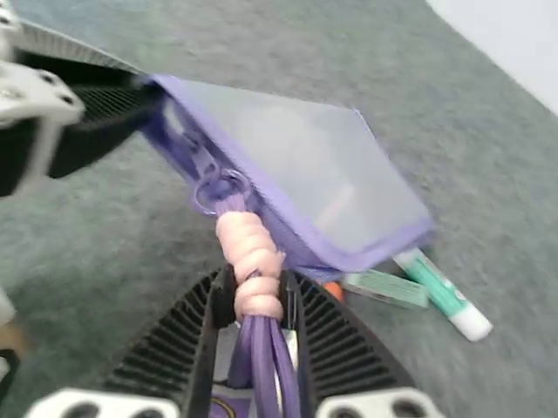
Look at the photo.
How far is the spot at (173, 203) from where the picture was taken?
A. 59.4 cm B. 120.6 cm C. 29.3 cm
C. 29.3 cm
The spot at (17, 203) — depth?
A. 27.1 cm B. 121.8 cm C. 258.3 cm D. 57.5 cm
A. 27.1 cm
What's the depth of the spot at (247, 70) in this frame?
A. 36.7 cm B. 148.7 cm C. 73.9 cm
A. 36.7 cm
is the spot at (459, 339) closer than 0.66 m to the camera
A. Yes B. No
A. Yes
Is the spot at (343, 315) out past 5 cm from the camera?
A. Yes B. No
A. Yes
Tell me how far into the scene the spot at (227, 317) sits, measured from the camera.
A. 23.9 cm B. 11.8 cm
B. 11.8 cm
